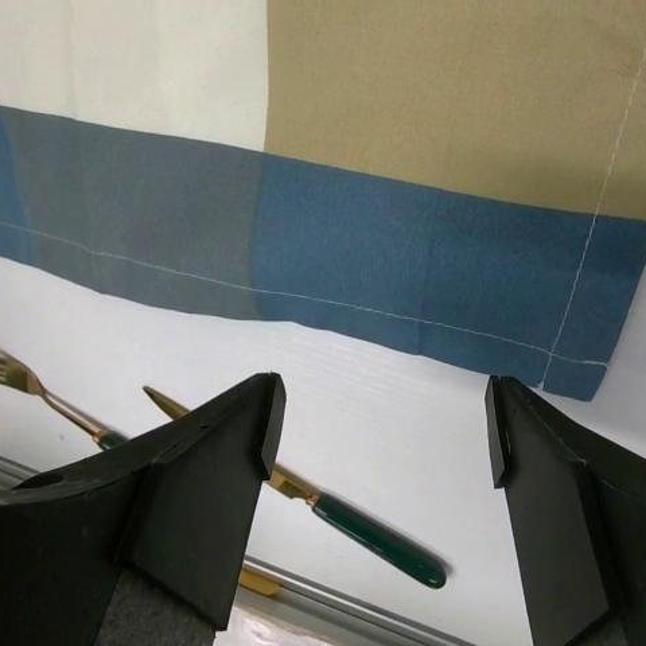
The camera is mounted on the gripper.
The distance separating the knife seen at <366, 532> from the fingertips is 16.6 centimeters.
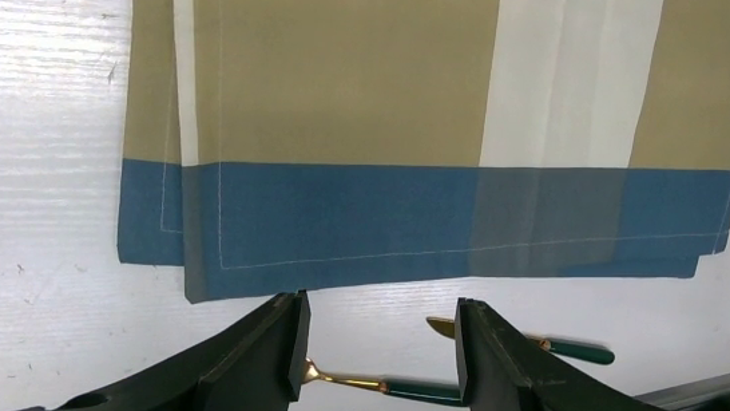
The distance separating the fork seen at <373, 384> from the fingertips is 24.3 centimeters.
